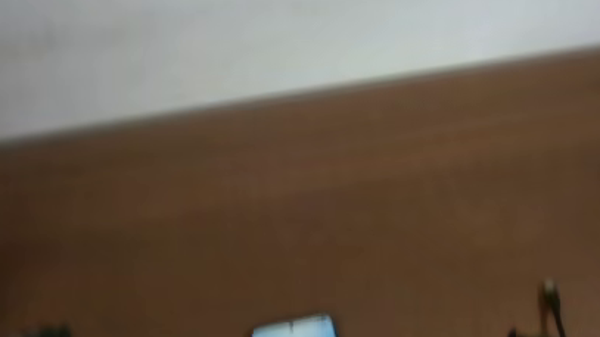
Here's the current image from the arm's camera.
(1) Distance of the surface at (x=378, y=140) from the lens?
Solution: 57.2 cm.
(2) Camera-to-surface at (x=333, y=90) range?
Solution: 61.7 cm.
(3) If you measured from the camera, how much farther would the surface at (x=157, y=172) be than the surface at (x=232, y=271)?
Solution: 8.5 cm.
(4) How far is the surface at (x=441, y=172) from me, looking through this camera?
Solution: 53.7 cm.
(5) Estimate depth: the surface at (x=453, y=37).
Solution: 58.1 cm.
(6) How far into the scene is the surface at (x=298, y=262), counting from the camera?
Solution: 47.6 cm.
